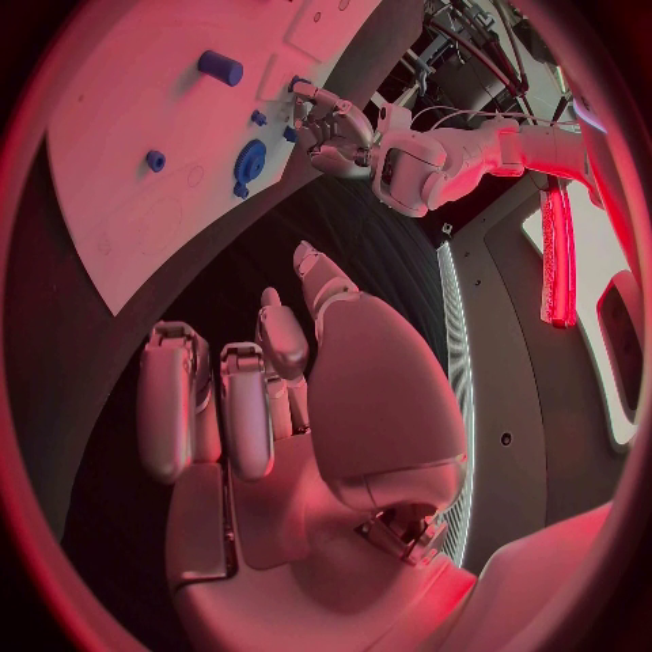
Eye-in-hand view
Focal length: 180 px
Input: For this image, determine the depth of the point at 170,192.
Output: Estimated at 132 millimeters.
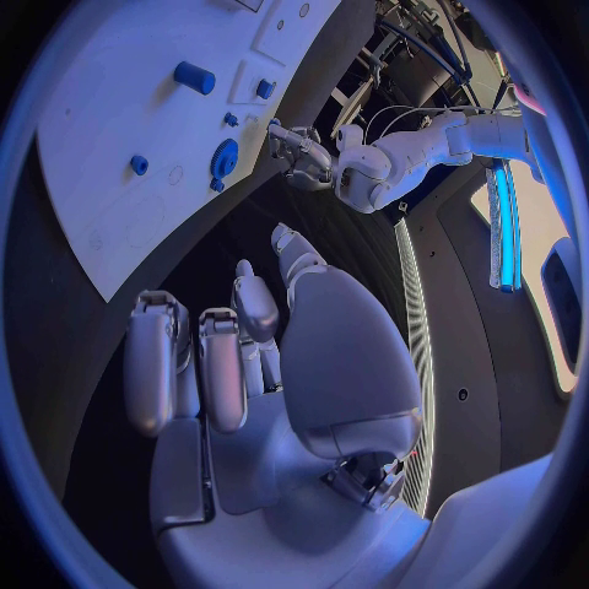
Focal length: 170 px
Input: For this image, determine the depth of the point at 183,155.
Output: Estimated at 150 millimeters.
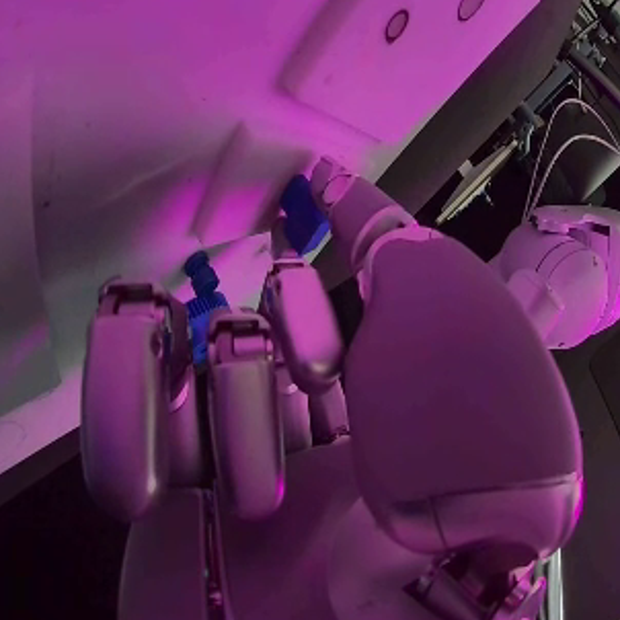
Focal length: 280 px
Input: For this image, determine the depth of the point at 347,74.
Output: Estimated at 87 millimeters.
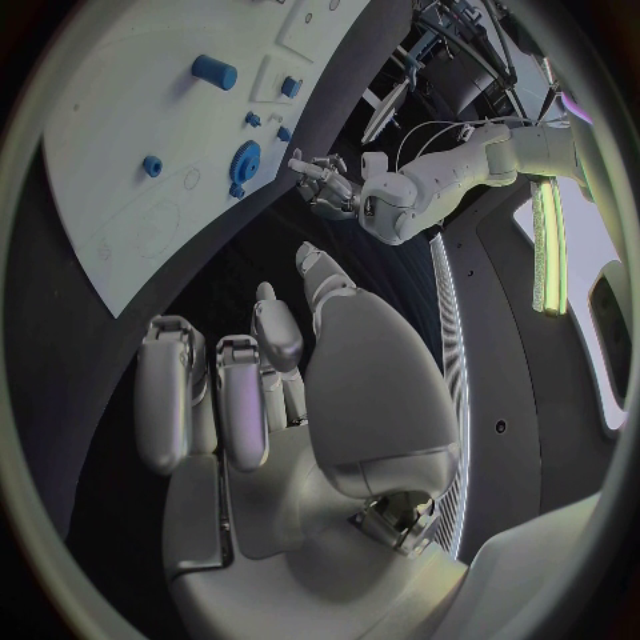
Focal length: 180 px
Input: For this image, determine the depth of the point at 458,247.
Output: Estimated at 1867 millimeters.
